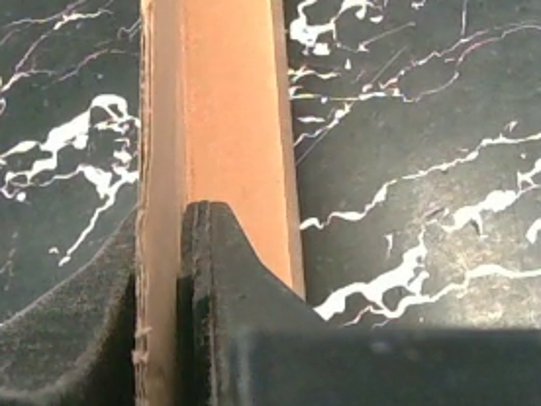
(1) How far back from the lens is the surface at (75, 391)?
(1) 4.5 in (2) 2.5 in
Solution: 2
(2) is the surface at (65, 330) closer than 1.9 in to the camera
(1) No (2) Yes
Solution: 1
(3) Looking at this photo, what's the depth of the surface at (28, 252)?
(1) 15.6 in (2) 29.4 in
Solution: 1
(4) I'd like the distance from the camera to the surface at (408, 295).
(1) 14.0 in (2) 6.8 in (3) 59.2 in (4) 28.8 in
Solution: 1
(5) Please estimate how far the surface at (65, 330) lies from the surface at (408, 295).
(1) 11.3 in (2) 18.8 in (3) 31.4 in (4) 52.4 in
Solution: 1
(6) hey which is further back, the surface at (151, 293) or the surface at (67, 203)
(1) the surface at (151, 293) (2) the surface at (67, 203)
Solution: 2
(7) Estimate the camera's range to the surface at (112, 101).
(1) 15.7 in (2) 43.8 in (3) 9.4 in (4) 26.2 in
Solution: 1
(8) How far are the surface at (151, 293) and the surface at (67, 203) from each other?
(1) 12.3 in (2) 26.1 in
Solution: 1
